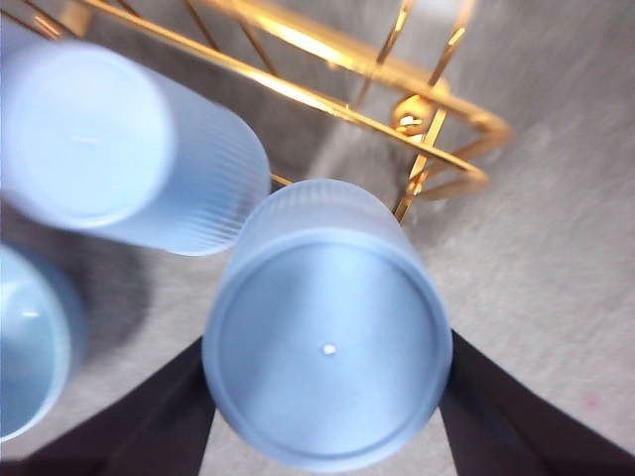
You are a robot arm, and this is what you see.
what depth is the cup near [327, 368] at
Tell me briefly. It's 9.8 cm away.
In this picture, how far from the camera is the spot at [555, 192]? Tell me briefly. 26.8 cm or so.
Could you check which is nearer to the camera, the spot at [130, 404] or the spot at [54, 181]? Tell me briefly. Pretty sure it's the spot at [130, 404].
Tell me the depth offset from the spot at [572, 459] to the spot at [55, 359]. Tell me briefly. About 21.8 cm.
